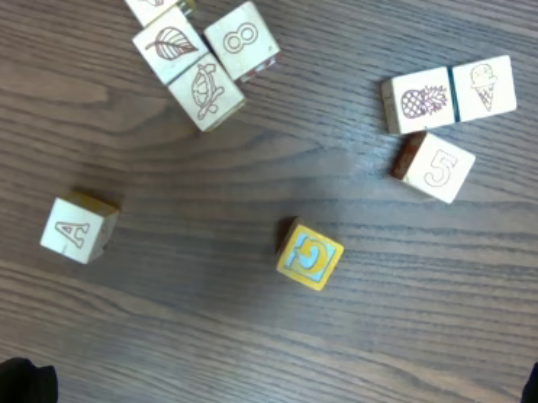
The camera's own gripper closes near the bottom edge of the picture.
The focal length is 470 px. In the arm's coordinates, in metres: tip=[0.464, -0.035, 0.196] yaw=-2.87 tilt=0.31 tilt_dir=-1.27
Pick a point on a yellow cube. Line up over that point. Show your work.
Yellow cube: at (312, 251)
Where the gripper would land: (271, 228)
Error right in the image ~ 0.024 m
Error up in the image ~ -0.009 m
Image right, in the arm's axes = (cos(yaw), sin(yaw)) = (cos(-2.87), sin(-2.87)) = (-0.963, -0.268)
Image up, in the arm's axes = (-sin(yaw), cos(yaw)) = (0.268, -0.963)
Move = error right * image right + error up * image up = 0.024 * (-0.963, -0.268) + (-0.009) * (0.268, -0.963) = (-0.026, 0.002) m
New position = tip + move = (0.464, -0.035) + (-0.026, 0.002) = (0.438, -0.033) m
Distance to move = sqrt((-0.026)**2 + 0.002**2) = 0.026 m
Lined up before moving (within 0.02 m)? 0.026 >= 0.02, so no
